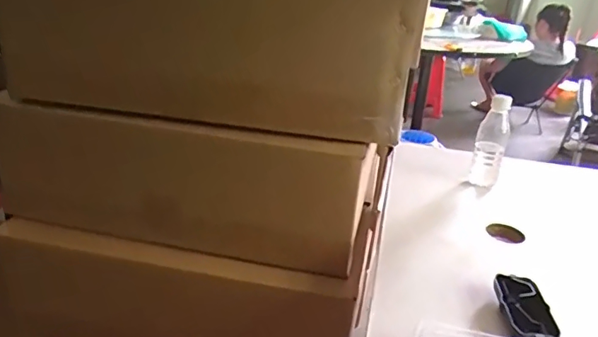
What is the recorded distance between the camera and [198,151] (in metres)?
0.745

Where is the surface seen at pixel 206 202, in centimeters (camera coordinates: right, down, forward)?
(-15.0, 5.5, 78.8)

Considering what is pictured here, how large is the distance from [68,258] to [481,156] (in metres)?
0.753

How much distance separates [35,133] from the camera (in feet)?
2.774

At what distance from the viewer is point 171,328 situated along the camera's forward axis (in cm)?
86.2

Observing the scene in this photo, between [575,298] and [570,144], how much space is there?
2.322m

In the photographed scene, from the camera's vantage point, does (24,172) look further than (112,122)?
Yes

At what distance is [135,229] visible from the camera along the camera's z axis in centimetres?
96.5

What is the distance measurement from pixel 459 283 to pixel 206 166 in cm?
40.6

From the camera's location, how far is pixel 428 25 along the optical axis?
2358mm

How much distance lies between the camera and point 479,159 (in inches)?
33.74

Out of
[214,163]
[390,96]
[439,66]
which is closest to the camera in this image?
[390,96]

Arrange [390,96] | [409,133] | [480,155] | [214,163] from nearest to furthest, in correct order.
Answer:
[390,96] → [214,163] → [480,155] → [409,133]

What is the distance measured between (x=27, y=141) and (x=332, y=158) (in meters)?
0.566

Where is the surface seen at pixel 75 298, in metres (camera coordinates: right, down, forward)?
(-0.418, 0.243, 0.909)

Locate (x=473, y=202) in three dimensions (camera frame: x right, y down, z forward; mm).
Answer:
(306, 60, 849)

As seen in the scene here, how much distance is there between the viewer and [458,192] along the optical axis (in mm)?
873

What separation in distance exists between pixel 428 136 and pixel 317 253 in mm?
1415

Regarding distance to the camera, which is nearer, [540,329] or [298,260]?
[540,329]

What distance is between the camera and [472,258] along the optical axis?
0.685 meters

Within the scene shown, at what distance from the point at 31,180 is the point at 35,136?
0.128 metres

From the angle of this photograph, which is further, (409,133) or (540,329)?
(409,133)

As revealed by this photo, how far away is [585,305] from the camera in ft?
1.881
